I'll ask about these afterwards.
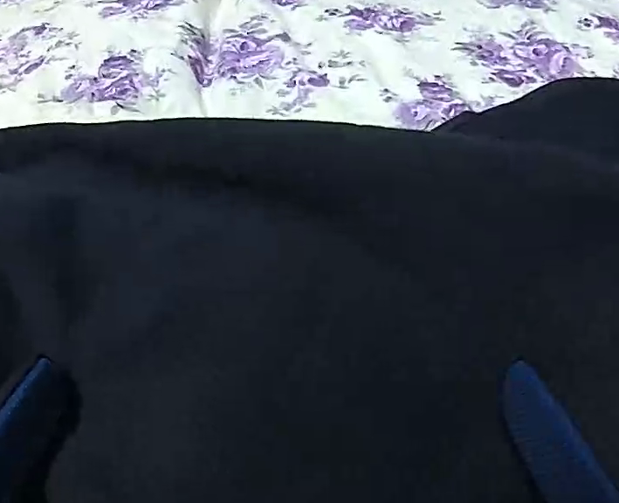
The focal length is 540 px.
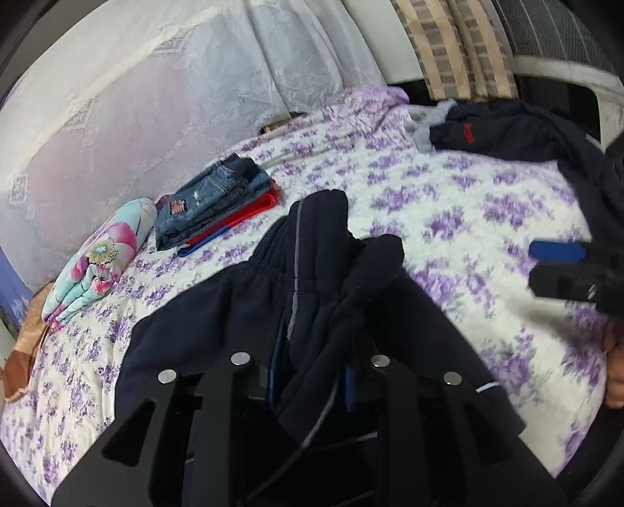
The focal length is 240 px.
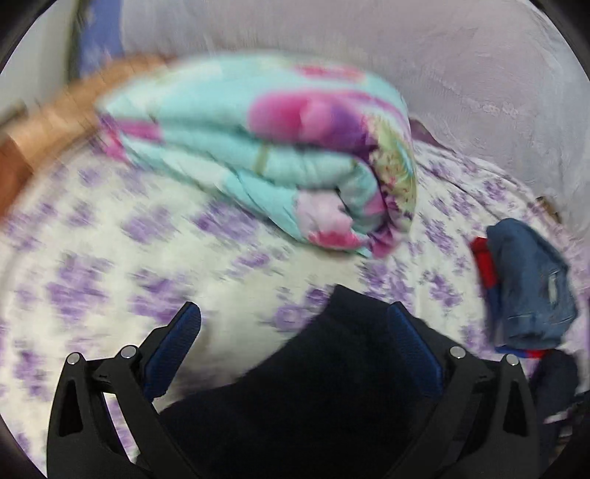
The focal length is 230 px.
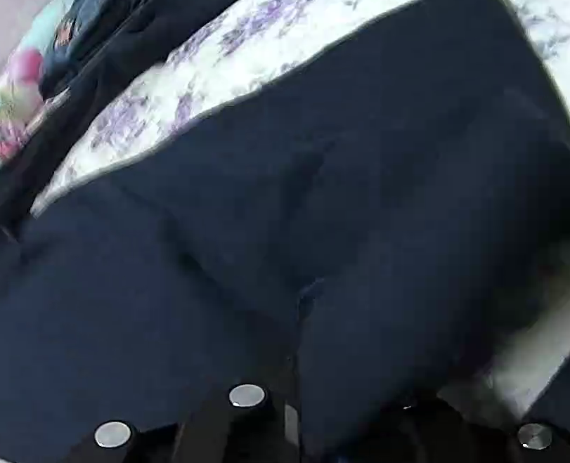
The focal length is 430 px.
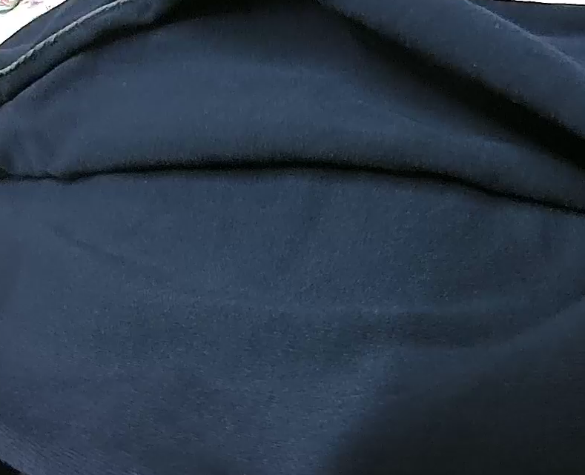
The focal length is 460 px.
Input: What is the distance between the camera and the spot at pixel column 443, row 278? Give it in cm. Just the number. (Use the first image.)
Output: 11.6
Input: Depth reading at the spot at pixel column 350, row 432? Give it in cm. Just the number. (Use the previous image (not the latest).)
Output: 7.4
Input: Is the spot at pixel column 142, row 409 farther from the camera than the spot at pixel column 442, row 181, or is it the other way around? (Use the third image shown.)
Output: spot at pixel column 442, row 181
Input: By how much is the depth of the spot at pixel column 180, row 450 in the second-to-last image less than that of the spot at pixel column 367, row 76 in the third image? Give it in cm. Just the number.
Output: 25.1
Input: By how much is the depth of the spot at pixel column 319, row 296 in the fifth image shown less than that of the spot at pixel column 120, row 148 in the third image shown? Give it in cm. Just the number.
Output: 10.4
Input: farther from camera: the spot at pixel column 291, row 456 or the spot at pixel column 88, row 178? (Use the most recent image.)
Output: spot at pixel column 88, row 178
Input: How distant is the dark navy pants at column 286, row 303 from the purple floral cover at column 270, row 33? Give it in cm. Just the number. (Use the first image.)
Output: 20.7
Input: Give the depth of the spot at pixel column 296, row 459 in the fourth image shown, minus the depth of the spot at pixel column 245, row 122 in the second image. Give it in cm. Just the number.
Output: -62.5
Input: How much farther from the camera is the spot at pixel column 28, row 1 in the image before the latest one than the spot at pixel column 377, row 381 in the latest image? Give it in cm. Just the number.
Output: 74.5
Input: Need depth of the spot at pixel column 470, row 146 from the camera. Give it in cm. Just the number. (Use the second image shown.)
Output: 34.1
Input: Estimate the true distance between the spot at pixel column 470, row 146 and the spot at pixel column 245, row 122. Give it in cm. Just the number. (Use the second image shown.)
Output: 67.4
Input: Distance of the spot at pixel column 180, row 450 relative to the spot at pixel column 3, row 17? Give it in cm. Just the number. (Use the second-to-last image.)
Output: 121.8
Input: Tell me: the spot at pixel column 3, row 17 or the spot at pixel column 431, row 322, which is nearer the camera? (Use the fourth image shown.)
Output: spot at pixel column 431, row 322
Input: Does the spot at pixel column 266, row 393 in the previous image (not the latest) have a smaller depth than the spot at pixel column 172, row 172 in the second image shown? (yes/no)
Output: Yes
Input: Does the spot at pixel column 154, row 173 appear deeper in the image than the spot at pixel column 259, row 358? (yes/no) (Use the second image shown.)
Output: Yes
